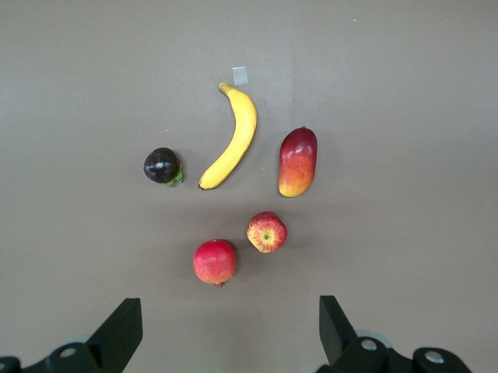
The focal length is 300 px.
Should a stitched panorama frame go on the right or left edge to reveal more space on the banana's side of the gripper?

left

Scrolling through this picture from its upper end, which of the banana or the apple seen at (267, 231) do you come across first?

the banana

